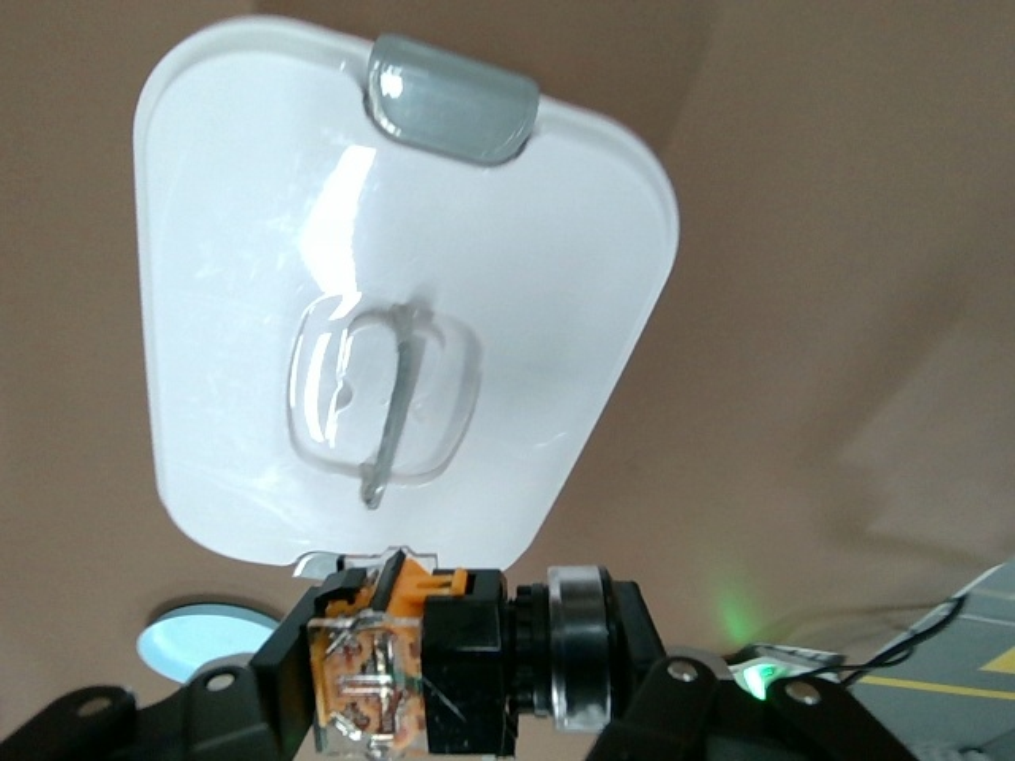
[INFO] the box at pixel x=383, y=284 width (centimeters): 23.8
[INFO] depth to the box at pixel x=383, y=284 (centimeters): 28.4
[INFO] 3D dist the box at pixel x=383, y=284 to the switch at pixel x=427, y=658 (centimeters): 19.5
